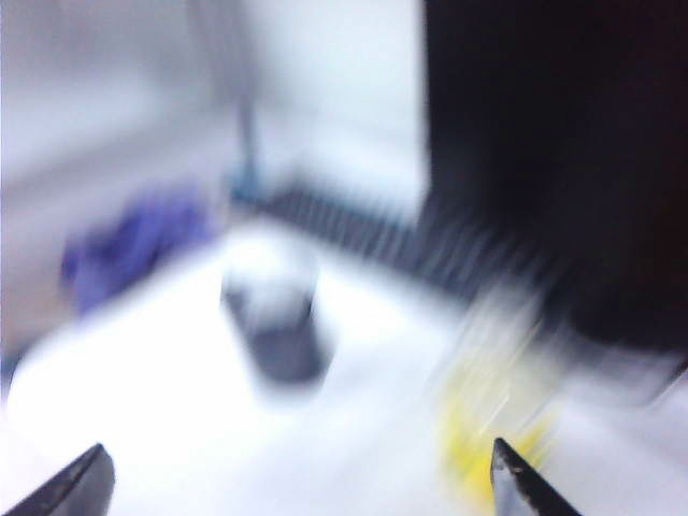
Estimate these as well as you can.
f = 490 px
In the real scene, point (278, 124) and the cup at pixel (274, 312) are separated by 46.3 centimetres, point to point.
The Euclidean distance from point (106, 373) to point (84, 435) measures 6.9 centimetres.
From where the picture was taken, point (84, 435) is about 41.5 centimetres away.
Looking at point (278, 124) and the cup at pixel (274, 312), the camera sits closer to the cup at pixel (274, 312).
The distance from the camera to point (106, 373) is 47.2 centimetres.
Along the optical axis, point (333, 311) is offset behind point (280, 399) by 8.6 centimetres.
